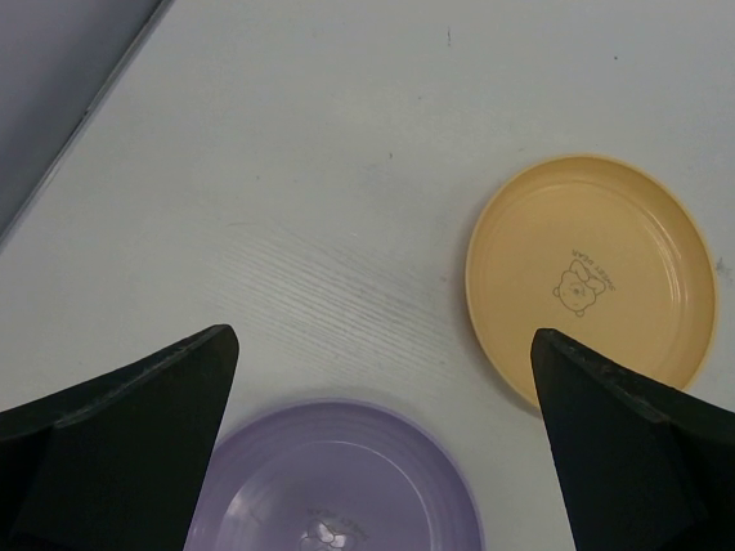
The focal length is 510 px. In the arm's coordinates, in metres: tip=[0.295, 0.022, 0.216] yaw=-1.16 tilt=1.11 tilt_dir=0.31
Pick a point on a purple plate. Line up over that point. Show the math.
Purple plate: at (328, 489)
Going straight down, the gripper lands at: (336, 364)
Offset right in the image ≈ -0.003 m
Offset up in the image ≈ -0.079 m
Image right, in the arm's axes = (cos(yaw), sin(yaw)) = (cos(-1.16), sin(-1.16)) = (0.399, -0.917)
Image up, in the arm's axes = (-sin(yaw), cos(yaw)) = (0.917, 0.399)
Move = offset right · image right + offset up · image up = -0.003 · (0.399, -0.917) + (-0.079) · (0.917, 0.399) = (-0.074, -0.029) m
Target = tip + move = (0.295, 0.022) + (-0.074, -0.029) = (0.221, -0.007) m
Distance to move = √((-0.074)² + (-0.029)²) = 0.079 m
Lined up already (within 0.02 m)? 0.079 ≥ 0.02, so no
